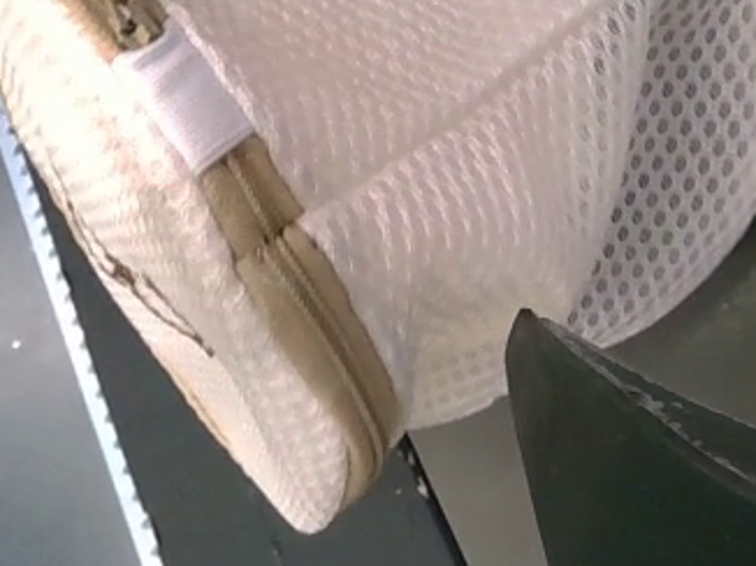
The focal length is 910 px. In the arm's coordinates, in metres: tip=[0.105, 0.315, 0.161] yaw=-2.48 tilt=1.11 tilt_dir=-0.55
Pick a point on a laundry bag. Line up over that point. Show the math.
Laundry bag: pixel (406, 77)
Going straight down, the gripper lands at: (248, 337)
Error right in the image ≈ 0.015 m
Error up in the image ≈ 0.048 m
Image right, in the arm's axes = (cos(yaw), sin(yaw)) = (cos(-2.48), sin(-2.48)) = (-0.789, -0.614)
Image up, in the arm's axes = (-sin(yaw), cos(yaw)) = (0.614, -0.789)
Move = error right × image right + error up × image up = 0.015 × (-0.789, -0.614) + 0.048 × (0.614, -0.789) = (0.018, -0.047) m
Goal = tip + move = (0.105, 0.315) + (0.018, -0.047) = (0.123, 0.268) m
Distance to move = √(0.018² + (-0.047)²) = 0.050 m
Lined up to begin with (within 0.02 m)? 0.050 ≥ 0.02, so no
